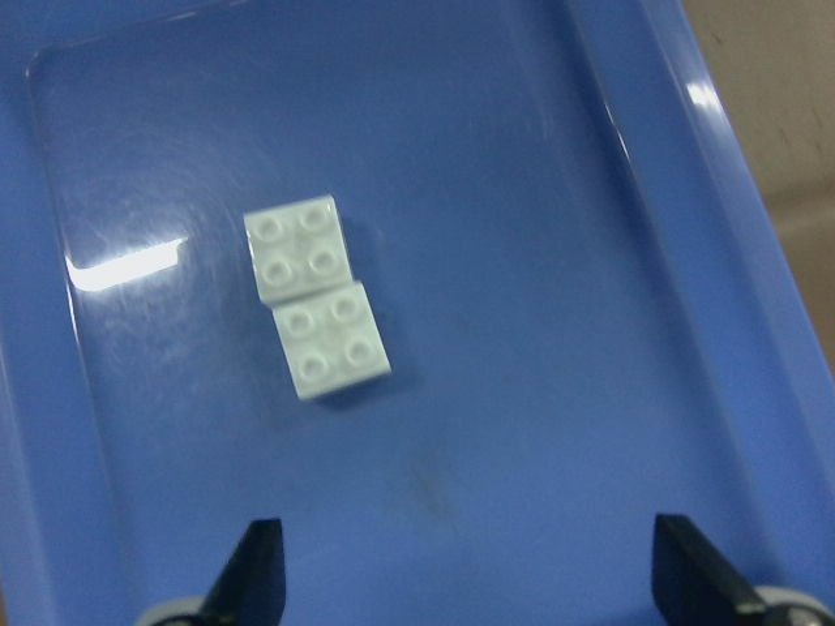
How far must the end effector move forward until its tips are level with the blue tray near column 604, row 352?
It's 0.069 m.
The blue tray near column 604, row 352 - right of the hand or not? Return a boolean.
True
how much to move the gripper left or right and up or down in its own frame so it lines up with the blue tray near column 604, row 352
Shift 0.056 m right and 0.036 m up.
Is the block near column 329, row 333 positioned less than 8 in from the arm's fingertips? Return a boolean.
True
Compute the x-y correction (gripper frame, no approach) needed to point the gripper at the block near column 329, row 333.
Go 0.043 m left and 0.045 m up.
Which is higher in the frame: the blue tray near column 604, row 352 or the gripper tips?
The blue tray near column 604, row 352 is higher in the frame.
